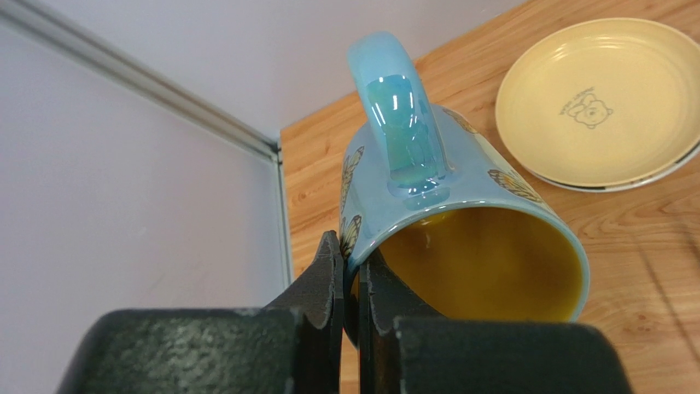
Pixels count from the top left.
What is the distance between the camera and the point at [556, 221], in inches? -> 4.2 in
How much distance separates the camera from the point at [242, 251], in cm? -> 57.5 cm
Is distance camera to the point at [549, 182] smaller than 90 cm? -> yes
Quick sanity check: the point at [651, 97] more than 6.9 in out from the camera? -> yes
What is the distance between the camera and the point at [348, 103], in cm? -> 60.8 cm
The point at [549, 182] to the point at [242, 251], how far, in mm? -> 450 mm
